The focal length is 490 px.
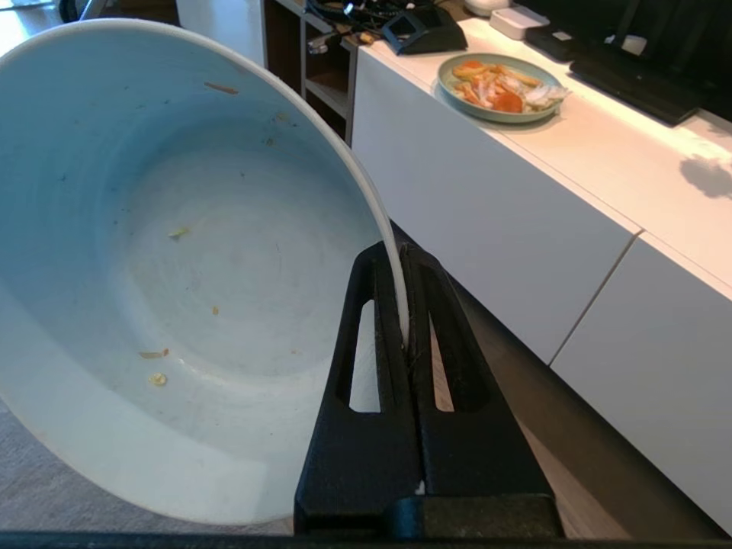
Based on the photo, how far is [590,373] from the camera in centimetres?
74.2

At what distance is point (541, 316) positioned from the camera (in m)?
0.775

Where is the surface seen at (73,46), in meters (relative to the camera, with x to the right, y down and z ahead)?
(-0.066, -0.051, 0.109)

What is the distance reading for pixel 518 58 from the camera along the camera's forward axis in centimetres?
88.0

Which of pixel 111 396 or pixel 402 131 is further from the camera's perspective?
pixel 402 131

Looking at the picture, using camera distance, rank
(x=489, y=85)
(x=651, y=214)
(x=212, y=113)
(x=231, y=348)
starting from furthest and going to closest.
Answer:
(x=489, y=85), (x=651, y=214), (x=231, y=348), (x=212, y=113)

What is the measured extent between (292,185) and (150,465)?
99 millimetres

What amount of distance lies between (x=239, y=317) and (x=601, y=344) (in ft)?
2.143

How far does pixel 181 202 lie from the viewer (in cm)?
16.4

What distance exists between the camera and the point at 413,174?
897mm

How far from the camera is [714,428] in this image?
60.9 centimetres

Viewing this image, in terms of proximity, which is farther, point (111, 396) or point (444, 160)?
point (444, 160)

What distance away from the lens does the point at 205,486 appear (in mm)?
153

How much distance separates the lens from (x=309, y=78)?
1.076m

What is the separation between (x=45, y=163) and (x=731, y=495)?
0.806m

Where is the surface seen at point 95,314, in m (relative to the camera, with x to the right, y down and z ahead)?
(-0.090, 0.013, 0.162)

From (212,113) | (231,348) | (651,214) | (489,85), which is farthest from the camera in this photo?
(489,85)

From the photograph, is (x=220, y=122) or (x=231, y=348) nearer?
(x=220, y=122)

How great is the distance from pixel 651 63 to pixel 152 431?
0.981 m

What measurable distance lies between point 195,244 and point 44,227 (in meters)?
0.045

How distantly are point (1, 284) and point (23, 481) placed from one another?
0.768 metres

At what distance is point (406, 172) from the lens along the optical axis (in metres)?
0.913

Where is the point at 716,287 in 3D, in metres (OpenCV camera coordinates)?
(0.384, 0.015, 0.542)
